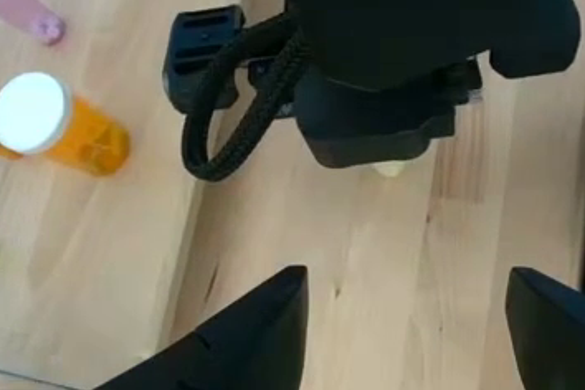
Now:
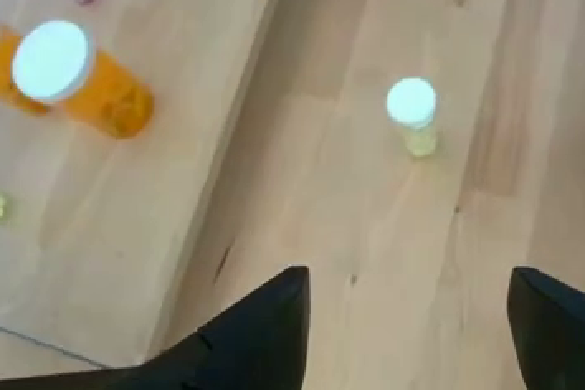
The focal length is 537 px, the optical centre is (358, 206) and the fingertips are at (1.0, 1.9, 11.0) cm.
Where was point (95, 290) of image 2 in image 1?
[90, 323]
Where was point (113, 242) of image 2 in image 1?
[104, 275]
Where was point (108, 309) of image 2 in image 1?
[105, 341]
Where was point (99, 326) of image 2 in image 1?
[98, 358]
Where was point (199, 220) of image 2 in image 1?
[186, 244]
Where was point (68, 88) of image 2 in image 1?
[49, 140]
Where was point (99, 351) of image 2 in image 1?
[99, 379]
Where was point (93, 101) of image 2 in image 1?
[70, 146]
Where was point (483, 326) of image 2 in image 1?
[461, 326]
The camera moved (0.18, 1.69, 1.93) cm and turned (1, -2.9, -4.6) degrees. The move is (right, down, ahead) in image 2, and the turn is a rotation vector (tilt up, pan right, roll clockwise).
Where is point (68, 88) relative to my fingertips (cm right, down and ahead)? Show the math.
Same point in image 1: (49, 140)
Lens distortion: small
Corrected for the turn = (49, 140) rotated by (-1, 2.9, 4.6) degrees = (90, 128)
Disparity in y = 128 - 88 = 40 px
Pixels from centre = 128 - 206 = -78 px
Depth = (focal length * move down - pixels from centre * move ahead) / disparity = (537 * 1.69 - (-78) * 1.93) / 40 = (907.53 - (-150.54)) / 40 = 1058.07 / 40 = 26.5 cm
Right of the camera ~ -14.5 cm
Down from the camera ~ -5.9 cm
Offset = (right, down, depth) - fingertips = (-14.5, -5.9, 26.5) - (1.0, 1.9, 11.0) = (-15.5, -7.8, 15.5) cm
Would the fingertips close on that exact spot? no
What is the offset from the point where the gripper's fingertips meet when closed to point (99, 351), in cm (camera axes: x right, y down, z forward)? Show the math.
Same point in image 1: (99, 379)
Lens distortion: small
Corrected for the turn = (99, 379) rotated by (-1, 2.9, 4.6) degrees = (117, 365)
Disparity in x = 117 - 99 = 18 px
Pixels from centre = 117 - 358 = -241 px
Depth = (focal length * move right - pixels from centre * move ahead) / disparity = (537 * 0.18 - (-241) * 1.93) / 18 = (96.66 - (-465.13)) / 18 = 561.79 / 18 = 31.2 cm
Right of the camera ~ -15.2 cm
Down from the camera ~ 8.5 cm
Offset = (right, down, depth) - fingertips = (-15.2, 8.5, 31.2) - (1.0, 1.9, 11.0) = (-16.2, 6.6, 20.2) cm
Would the fingertips close on that exact spot? no
